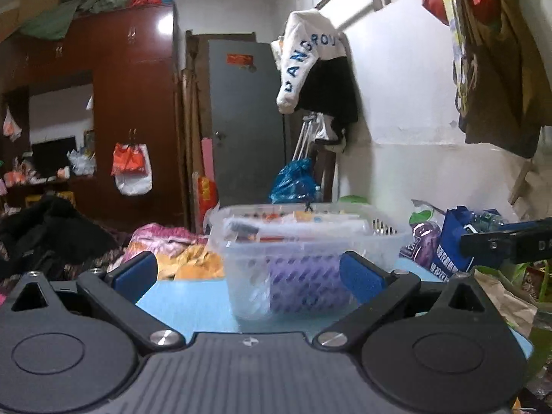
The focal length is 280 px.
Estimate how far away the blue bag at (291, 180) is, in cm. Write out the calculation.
Actual size ≈ 28.4 cm
Edges: (274, 182), (314, 179)
Size in the image = √((314 - 274)² + (182 - 179)²) = 40 px
Distance from the camera = focal length · actual size / size in the image = 280 · 28.4 / 40 = 198.8 cm
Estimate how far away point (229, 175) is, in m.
2.90
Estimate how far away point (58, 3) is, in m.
1.98
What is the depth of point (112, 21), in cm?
212.4
